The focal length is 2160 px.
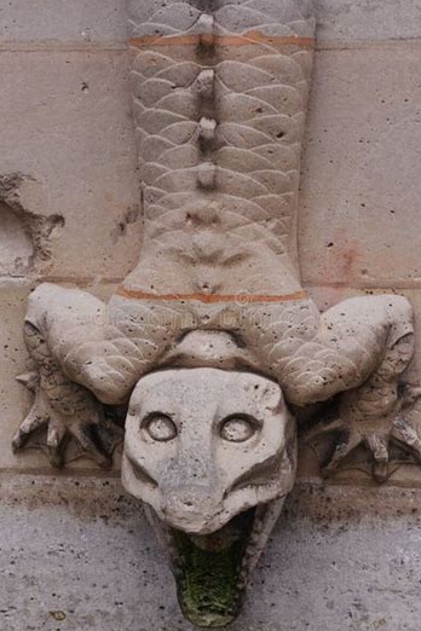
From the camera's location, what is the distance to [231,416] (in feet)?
14.9

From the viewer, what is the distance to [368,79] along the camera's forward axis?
503 cm

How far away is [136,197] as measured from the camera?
17.1 ft

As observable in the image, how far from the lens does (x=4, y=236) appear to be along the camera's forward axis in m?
5.43

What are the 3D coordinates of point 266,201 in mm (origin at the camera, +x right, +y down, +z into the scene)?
(125, -255, 4820)

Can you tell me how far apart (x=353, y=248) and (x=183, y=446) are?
0.88 metres

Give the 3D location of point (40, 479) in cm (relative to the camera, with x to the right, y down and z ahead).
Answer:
(-43, 41, 547)

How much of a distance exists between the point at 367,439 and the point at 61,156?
1008mm

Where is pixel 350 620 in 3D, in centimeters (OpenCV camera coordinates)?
(33, 73, 515)

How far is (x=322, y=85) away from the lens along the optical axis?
504 centimetres

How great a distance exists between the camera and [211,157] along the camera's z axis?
477cm

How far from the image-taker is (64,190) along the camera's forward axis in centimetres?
525

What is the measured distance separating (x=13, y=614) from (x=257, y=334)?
111cm

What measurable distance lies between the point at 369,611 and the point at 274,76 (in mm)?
1317

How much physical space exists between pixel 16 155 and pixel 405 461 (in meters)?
1.20

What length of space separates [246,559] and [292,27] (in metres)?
1.18

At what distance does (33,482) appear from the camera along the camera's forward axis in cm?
547

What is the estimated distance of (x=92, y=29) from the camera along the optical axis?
5.16m
